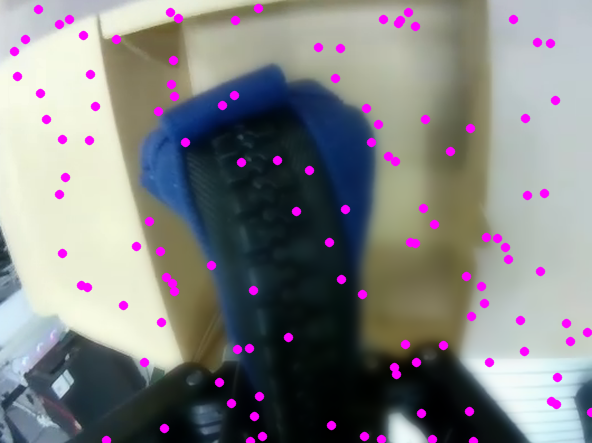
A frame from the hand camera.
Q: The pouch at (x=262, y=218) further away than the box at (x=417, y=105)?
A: No
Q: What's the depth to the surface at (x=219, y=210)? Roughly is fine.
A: 86 mm
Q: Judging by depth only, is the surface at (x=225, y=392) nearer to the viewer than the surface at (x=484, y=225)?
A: Yes
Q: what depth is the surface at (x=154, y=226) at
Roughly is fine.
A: 231 mm
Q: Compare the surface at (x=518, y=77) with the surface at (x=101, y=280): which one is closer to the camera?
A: The surface at (x=518, y=77)
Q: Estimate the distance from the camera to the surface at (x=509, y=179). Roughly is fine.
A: 238 mm
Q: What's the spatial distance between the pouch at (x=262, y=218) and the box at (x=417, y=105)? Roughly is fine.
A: 184 mm
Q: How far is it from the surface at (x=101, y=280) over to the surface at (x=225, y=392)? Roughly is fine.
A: 197 mm
